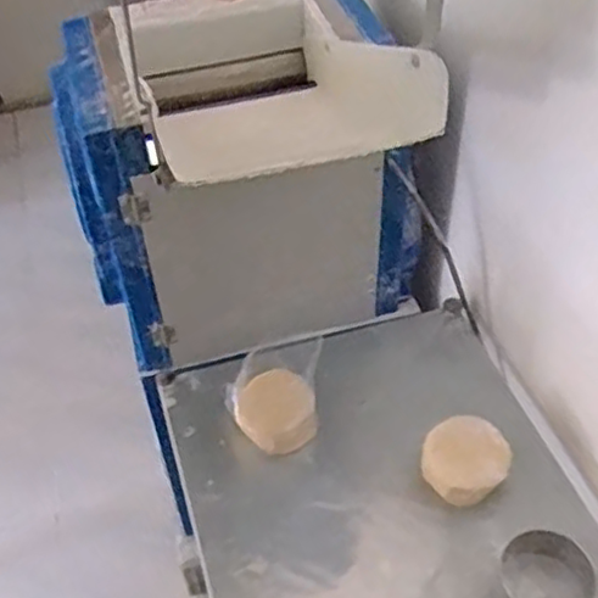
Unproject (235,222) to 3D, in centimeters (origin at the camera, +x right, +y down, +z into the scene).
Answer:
(-7.5, -9.1, 91.3)

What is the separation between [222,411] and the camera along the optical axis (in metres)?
0.87

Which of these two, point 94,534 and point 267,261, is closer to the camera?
point 267,261

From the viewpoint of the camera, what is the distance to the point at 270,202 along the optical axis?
90.9 cm

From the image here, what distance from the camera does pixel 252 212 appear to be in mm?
911

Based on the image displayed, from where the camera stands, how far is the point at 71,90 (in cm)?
83.3

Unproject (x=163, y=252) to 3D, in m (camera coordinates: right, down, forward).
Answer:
(-0.160, -0.055, 0.908)

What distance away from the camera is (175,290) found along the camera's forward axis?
956 mm

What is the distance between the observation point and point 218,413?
0.87 m

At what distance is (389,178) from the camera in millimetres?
930

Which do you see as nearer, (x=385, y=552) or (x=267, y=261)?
(x=385, y=552)

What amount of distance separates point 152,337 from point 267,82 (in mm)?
369

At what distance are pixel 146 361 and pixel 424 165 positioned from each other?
1.437 ft

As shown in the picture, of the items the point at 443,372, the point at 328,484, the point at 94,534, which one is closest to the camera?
the point at 328,484

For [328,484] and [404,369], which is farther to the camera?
[404,369]

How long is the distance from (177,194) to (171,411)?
24.8 cm

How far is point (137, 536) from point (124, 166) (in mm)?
1019

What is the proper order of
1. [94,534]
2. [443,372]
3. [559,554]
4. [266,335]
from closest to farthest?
1. [559,554]
2. [443,372]
3. [266,335]
4. [94,534]

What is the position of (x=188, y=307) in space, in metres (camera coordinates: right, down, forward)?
(-0.141, 0.011, 0.978)

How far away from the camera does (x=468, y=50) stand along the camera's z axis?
2.805 ft

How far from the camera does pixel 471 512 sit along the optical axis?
0.80 meters

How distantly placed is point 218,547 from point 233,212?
14.75 inches

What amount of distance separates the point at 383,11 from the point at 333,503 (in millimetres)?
678
